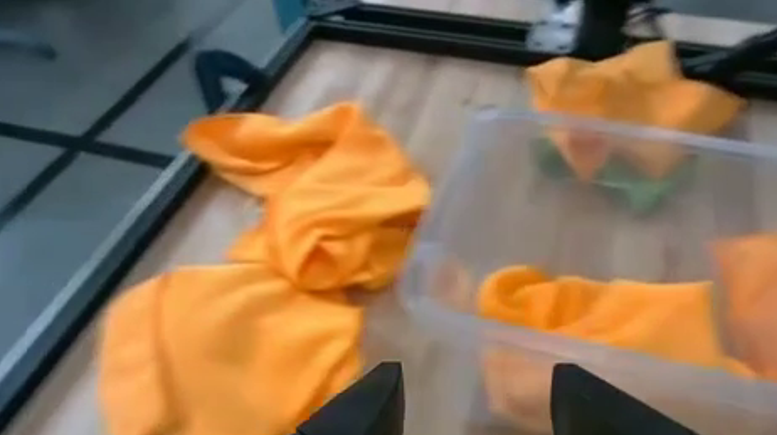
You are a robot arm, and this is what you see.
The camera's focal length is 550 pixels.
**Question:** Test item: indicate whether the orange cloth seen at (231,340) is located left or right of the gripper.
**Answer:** Left.

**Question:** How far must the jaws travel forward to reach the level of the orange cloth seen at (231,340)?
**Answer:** 26.0 centimetres.

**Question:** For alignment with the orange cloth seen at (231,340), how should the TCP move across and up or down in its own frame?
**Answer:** Left by 15.7 centimetres, then down by 10.7 centimetres.

